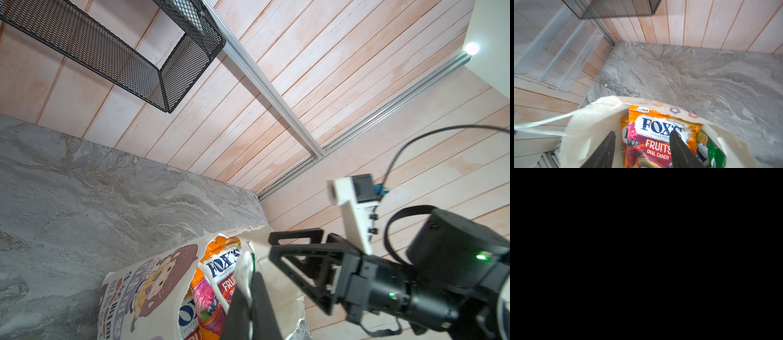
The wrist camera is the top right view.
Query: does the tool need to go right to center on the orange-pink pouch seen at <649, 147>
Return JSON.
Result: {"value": true}
